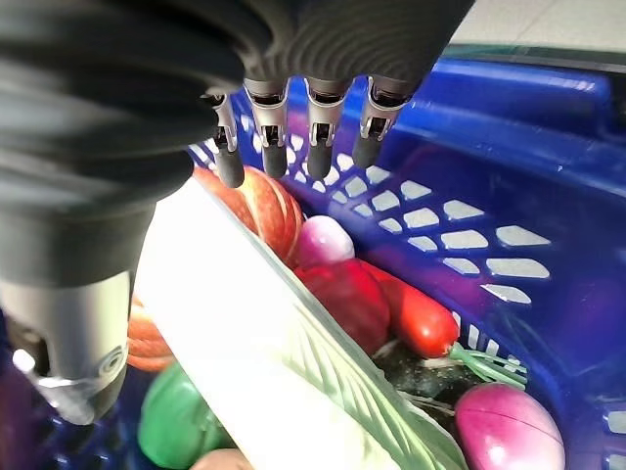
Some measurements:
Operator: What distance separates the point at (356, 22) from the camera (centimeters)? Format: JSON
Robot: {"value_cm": 7}
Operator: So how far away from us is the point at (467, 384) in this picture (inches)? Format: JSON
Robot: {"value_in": 10}
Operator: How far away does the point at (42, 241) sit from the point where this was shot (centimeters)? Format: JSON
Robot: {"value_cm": 6}
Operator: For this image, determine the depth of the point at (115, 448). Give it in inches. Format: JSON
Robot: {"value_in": 9}
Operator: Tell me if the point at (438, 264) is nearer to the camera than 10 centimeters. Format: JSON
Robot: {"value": false}
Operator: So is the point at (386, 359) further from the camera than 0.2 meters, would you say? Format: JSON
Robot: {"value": true}
